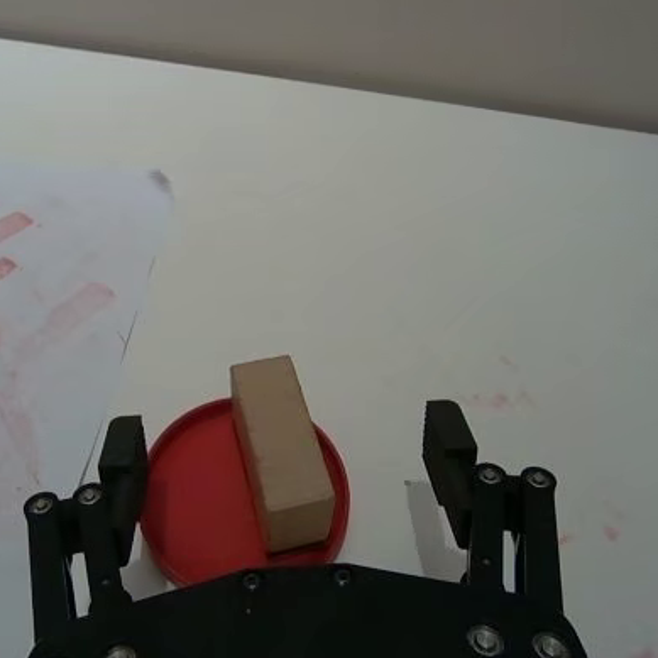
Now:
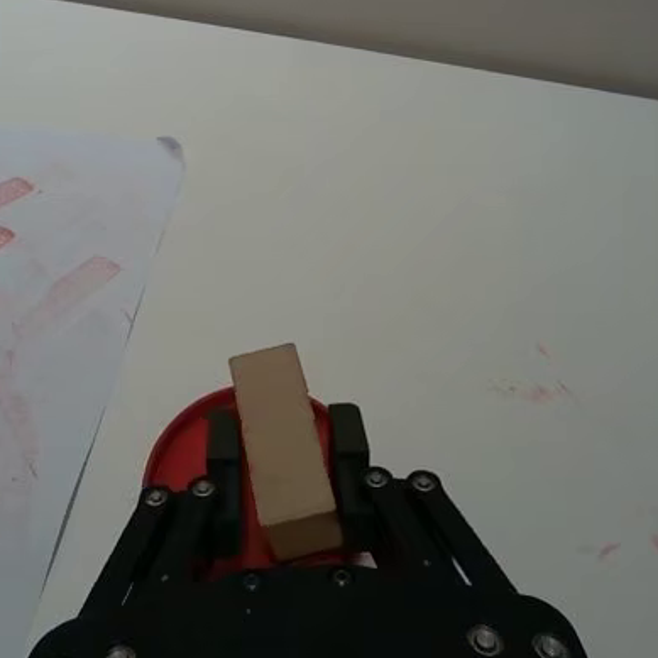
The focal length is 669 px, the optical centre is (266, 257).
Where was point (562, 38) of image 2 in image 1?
[521, 72]
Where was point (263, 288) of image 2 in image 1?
[246, 309]
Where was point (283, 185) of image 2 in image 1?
[264, 214]
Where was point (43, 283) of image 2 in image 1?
[42, 309]
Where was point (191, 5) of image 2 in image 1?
[178, 49]
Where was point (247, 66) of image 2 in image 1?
[231, 104]
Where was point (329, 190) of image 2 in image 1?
[307, 218]
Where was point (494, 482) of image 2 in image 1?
hidden
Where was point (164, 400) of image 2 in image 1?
[156, 413]
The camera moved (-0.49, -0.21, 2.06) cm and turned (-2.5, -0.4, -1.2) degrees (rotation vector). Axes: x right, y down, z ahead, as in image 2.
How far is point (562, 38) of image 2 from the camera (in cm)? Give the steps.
Same point in image 1: (521, 72)
Lens distortion: small
Without the rotation = (521, 72) rotated by (2.5, 0.4, 1.2) degrees = (534, 45)
Disparity in x = 534 - 562 = -28 px
Pixels from centre = 534 - 266 = 268 px
Depth = (focal length * move right - pixels from centre * move ahead) / disparity = (669 * (-0.49) - 268 * 2.06) / (-28) = (-327.81 - 552.08) / (-28) = -879.89 / (-28) = 31.4 cm
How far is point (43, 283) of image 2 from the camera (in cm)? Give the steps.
Same point in image 1: (42, 309)
Lens distortion: small
Without the rotation = (42, 309) rotated by (2.5, 0.4, 1.2) degrees = (47, 275)
Disparity in y = 275 - 283 = -8 px, too small to triangulate
Estimated depth: about 23.9 cm
